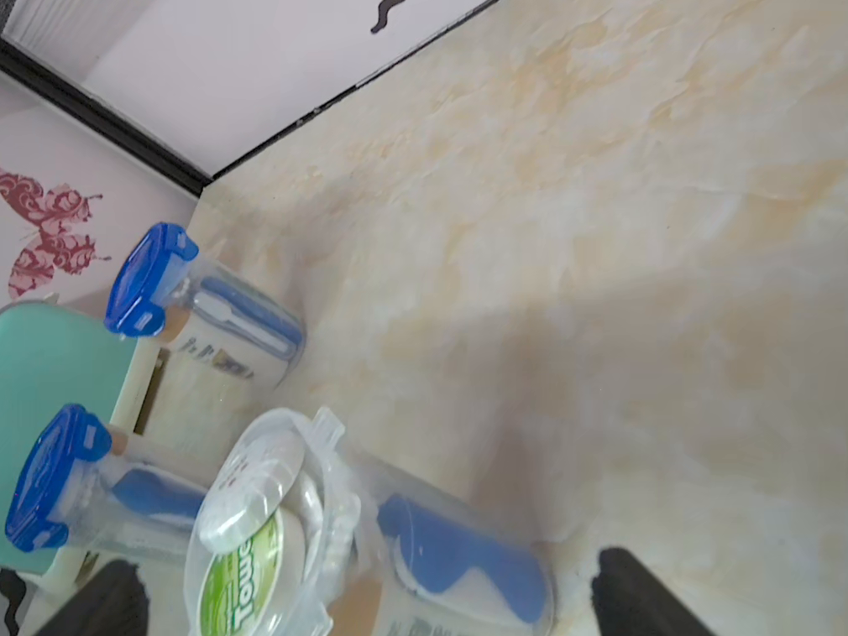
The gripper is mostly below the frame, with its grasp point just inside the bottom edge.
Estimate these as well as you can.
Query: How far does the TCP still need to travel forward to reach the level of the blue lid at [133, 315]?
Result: 288mm along the approach axis.
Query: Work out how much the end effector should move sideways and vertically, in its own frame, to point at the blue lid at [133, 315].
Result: Move the gripper 173mm left and 124mm down.
